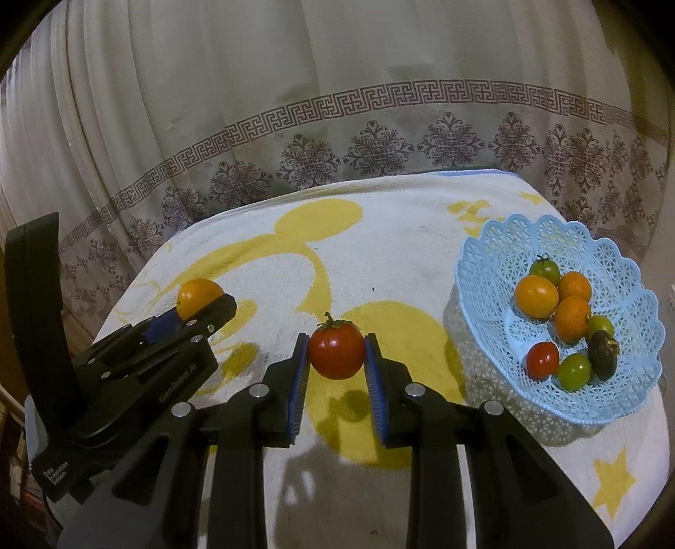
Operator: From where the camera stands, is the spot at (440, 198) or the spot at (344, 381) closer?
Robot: The spot at (344, 381)
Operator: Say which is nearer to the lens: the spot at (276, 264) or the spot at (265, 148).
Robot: The spot at (276, 264)
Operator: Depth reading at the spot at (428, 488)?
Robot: 4.0 cm
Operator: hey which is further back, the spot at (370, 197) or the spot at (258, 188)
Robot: The spot at (258, 188)
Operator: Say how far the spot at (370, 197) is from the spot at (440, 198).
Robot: 12.6 cm
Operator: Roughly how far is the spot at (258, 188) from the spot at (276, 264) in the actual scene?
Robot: 29.1 cm
